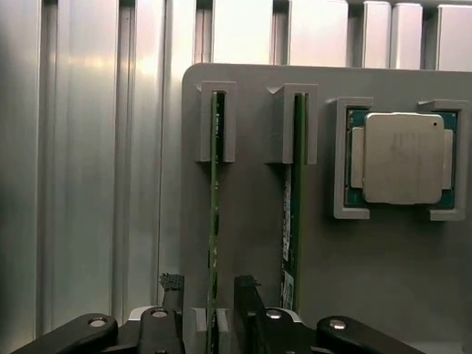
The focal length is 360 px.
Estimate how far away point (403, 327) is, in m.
0.185
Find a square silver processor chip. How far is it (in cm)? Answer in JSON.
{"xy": [403, 142], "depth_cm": 16.8}
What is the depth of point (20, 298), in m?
0.187
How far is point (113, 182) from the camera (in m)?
0.187
